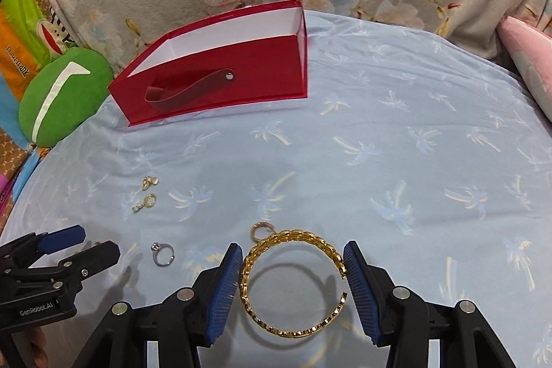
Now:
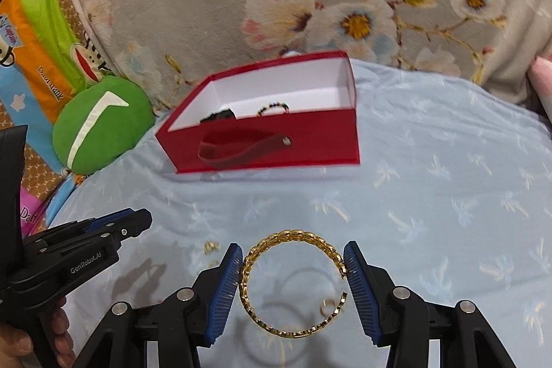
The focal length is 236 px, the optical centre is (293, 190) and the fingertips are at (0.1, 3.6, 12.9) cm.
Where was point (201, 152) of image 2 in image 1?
[147, 95]
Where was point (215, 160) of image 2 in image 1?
[160, 100]
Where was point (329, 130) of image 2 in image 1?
[273, 61]
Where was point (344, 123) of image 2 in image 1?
[288, 52]
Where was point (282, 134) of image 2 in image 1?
[225, 69]
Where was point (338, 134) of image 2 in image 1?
[283, 65]
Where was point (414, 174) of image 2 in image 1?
[367, 105]
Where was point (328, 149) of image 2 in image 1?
[274, 84]
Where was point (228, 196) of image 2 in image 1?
[172, 137]
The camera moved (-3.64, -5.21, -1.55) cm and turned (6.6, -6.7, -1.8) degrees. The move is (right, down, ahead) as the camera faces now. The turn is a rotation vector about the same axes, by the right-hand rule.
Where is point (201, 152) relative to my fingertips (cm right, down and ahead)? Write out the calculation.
Match in image 1: (147, 95)
Lens distortion: too large to triangulate
Estimated depth ≈ 32.1 cm
Right of the camera ≈ -13.5 cm
Down from the camera ≈ -5.6 cm
From the fingertips = (right, down, depth) - fingertips = (-13.5, -5.6, 32.1) - (0.1, 3.6, 12.9) = (-13.6, -9.2, 19.2) cm
Would the fingertips close on that exact spot? no
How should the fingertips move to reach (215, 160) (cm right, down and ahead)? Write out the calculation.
Match in image 1: (160, 100)
Lens distortion: too large to triangulate
Estimated depth ≈ 34.0 cm
Right of the camera ≈ -11.8 cm
Down from the camera ≈ -4.6 cm
From the fingertips = (right, down, depth) - fingertips = (-11.8, -4.6, 34.0) - (0.1, 3.6, 12.9) = (-11.9, -8.2, 21.1) cm
Would the fingertips close on that exact spot? no
